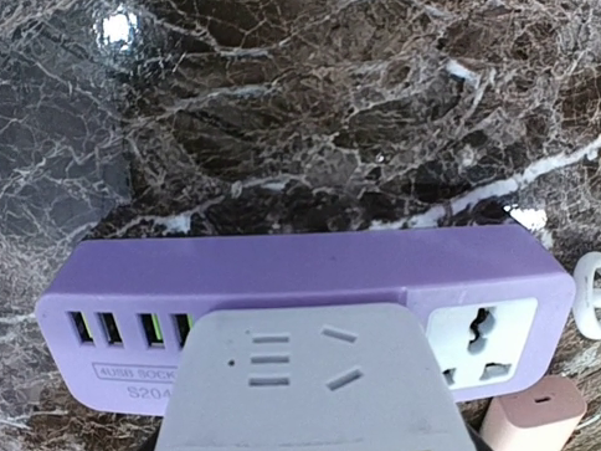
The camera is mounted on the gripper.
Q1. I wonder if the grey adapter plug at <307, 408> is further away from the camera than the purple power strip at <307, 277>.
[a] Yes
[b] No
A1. [b]

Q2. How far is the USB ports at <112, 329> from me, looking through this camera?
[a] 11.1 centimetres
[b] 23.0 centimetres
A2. [a]

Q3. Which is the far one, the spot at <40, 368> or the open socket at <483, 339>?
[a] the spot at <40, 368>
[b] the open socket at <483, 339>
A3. [a]

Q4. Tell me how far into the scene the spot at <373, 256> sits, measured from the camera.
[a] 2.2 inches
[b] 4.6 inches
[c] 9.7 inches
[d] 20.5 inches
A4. [b]

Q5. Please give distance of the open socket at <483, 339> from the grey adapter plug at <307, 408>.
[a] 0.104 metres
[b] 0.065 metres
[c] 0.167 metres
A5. [b]

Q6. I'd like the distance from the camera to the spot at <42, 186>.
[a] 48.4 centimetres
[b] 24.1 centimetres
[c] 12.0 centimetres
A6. [c]

